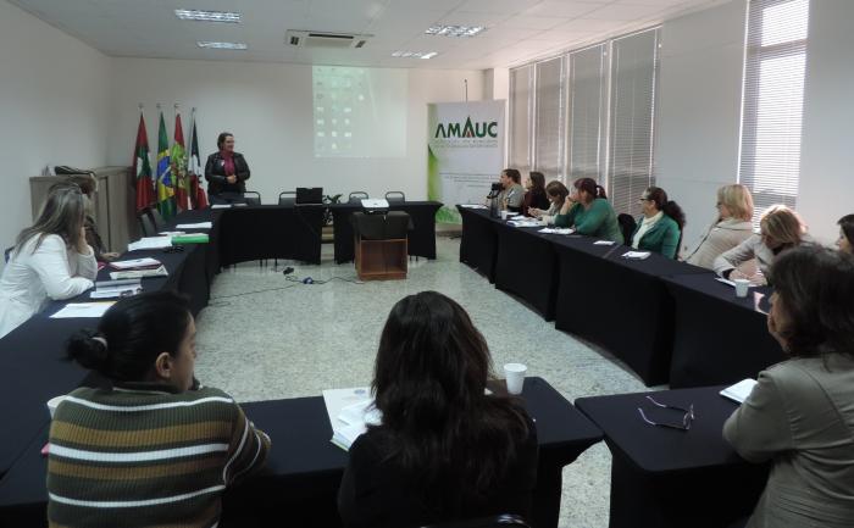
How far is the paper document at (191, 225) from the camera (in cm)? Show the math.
Edges: (175, 225), (212, 225)
Real span ≈ 35.3 cm
Span in the image = 212 - 175 = 37 px
Focal length ≈ 620 px
Depth = focal length · real span / span in the image = 620 · 35.3 / 37 = 591.5 cm
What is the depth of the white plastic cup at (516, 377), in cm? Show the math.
Edges: (515, 363), (515, 395)
Real span ≈ 10.4 cm
Span in the image = 395 - 363 = 32 px
Depth = focal length · real span / span in the image = 620 · 10.4 / 32 = 201.5 cm
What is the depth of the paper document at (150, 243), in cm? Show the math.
Edges: (128, 245), (172, 242)
Real span ≈ 33.8 cm
Span in the image = √((172 - 128)² + (245 - 242)²) = 44 px
Depth = focal length · real span / span in the image = 620 · 33.8 / 44 = 476.3 cm
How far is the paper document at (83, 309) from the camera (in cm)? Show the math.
Edges: (50, 316), (115, 302)
Real span ≈ 30.5 cm
Span in the image = √((115 - 50)² + (316 - 302)²) = 66 px
Depth = focal length · real span / span in the image = 620 · 30.5 / 66 = 286.5 cm
